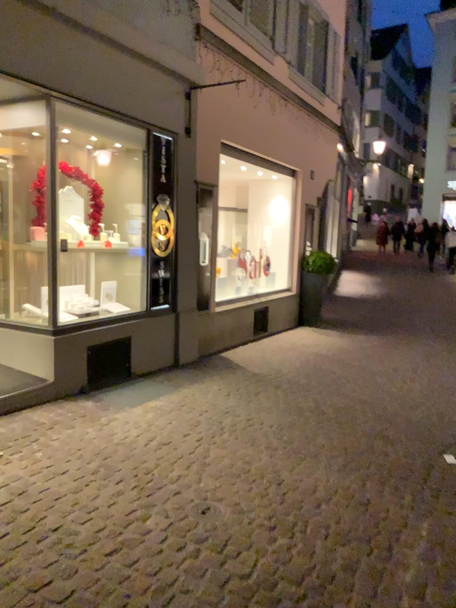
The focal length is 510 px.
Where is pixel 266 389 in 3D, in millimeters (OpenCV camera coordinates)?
(374, 886, 4887)

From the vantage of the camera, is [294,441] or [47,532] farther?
[294,441]

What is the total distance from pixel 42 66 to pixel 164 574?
137 inches

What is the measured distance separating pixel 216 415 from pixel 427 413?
2111 millimetres

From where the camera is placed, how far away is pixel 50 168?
3984 mm

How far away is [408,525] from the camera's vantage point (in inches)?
105

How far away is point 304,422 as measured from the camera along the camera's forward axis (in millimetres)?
4102

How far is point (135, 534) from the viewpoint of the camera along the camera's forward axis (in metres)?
2.31

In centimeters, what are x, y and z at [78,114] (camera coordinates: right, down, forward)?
(-122, -150, 416)

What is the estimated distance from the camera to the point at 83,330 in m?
4.35

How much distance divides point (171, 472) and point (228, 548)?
0.79m

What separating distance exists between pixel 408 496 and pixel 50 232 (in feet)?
10.5

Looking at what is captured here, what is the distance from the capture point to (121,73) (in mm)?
4543

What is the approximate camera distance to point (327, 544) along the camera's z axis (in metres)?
2.40

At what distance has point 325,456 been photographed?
3.48 m

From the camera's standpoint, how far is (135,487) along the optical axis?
2764 millimetres

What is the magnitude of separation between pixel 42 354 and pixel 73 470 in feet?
5.04

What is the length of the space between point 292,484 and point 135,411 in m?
1.50

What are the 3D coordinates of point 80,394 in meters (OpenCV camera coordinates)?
(-1.24, 0.82, 4.31)
